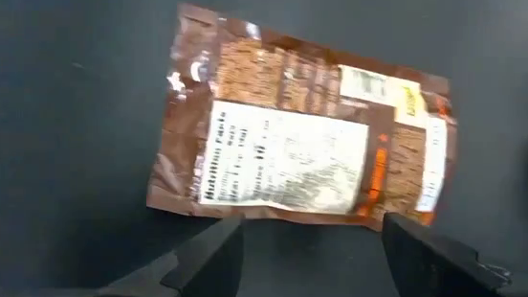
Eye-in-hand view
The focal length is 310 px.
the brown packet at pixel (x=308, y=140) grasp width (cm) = 7.2
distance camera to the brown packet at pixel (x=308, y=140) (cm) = 12.3
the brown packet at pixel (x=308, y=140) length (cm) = 12.3
